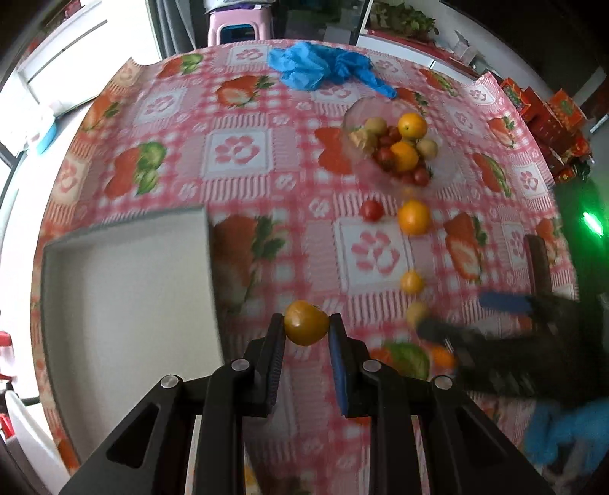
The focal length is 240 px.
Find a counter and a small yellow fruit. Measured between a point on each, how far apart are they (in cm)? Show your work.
Counter: at (244, 149), depth ≈ 23.3 cm
Small yellow fruit: at (306, 323), depth ≈ 11.5 cm
Gap in the image plane ≈ 16.8 cm
Depth gap = 23.3 − 11.5 = 11.8 cm
Straight-line distance = √(gap in the image plane² + depth gap²) = √(16.8² + 11.8²) = 20.5 cm
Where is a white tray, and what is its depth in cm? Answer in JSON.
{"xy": [126, 289], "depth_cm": 17.4}
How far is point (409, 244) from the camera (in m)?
0.226
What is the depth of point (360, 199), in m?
0.232
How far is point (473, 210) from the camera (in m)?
0.253
